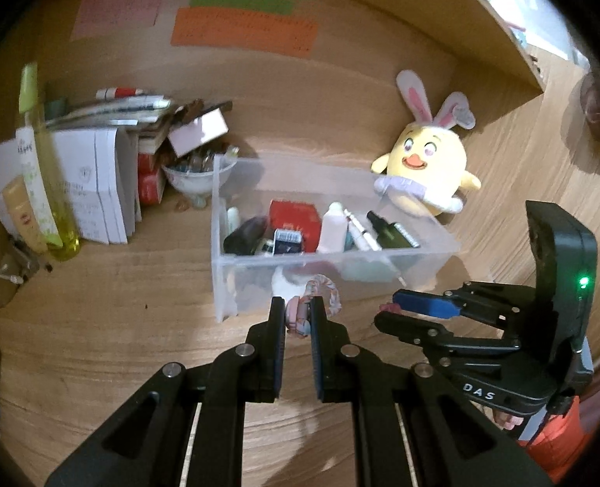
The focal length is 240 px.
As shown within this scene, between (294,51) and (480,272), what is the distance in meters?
0.477

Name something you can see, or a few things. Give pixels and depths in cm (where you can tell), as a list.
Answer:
- yellow-green bottle (46,179)
- red box (297,222): 26.8 cm
- dark green bottle (388,234): 28.8 cm
- bowl (190,181): 26.4 cm
- yellow chick plush (427,176): 34.1 cm
- clear plastic bin (431,249)

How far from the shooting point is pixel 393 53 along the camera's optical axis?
30.0 centimetres

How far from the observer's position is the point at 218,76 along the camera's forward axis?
0.266 meters

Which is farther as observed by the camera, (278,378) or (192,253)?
(192,253)

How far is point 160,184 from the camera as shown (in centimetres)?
26.5

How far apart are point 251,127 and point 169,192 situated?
0.160m

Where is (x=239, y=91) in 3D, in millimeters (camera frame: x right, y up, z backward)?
(-88, 224, -293)

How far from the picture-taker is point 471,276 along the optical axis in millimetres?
324

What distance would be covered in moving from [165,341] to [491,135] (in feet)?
1.841

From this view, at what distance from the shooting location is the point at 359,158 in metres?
0.445

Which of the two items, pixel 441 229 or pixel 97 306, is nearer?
pixel 97 306

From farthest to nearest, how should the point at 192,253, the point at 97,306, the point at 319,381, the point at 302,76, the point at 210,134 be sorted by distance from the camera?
the point at 302,76, the point at 210,134, the point at 192,253, the point at 97,306, the point at 319,381

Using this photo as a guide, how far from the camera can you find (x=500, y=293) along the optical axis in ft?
0.478

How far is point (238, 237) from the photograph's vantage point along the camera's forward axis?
19.8 centimetres

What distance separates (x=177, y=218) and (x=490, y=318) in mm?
342

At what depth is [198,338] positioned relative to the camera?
0.172m

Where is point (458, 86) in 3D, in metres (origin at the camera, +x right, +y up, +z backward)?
(0.333, 0.331, -0.339)
